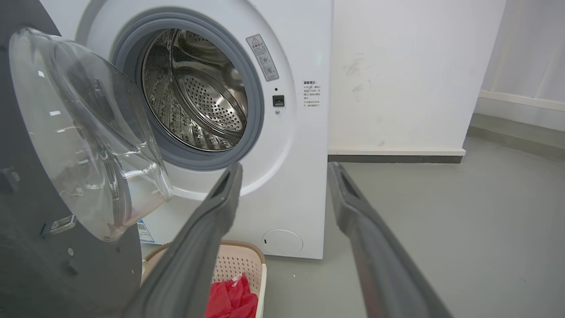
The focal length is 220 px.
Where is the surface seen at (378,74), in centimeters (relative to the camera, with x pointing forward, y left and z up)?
(91.9, -41.7, 35.2)

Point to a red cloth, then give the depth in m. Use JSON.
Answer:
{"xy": [232, 298], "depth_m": 0.497}

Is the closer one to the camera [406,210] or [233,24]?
[233,24]

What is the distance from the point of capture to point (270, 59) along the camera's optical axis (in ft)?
1.32

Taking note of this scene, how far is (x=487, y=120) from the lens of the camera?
1.24 m

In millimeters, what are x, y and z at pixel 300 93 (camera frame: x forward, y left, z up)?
(407, -39, 120)

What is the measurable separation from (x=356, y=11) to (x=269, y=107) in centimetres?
67.2

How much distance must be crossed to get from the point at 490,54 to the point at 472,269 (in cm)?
82.1

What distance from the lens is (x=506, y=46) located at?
101.0 cm

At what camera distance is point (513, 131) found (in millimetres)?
1162

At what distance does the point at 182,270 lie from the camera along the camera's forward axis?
6.2cm

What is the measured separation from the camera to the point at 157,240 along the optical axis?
709mm

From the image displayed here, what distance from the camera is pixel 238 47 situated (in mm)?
404

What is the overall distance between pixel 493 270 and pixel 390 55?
2.648ft

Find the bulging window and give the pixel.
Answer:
(84, 132)

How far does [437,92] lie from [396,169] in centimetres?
38.2

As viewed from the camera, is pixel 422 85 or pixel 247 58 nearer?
pixel 247 58

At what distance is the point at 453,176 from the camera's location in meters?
0.97
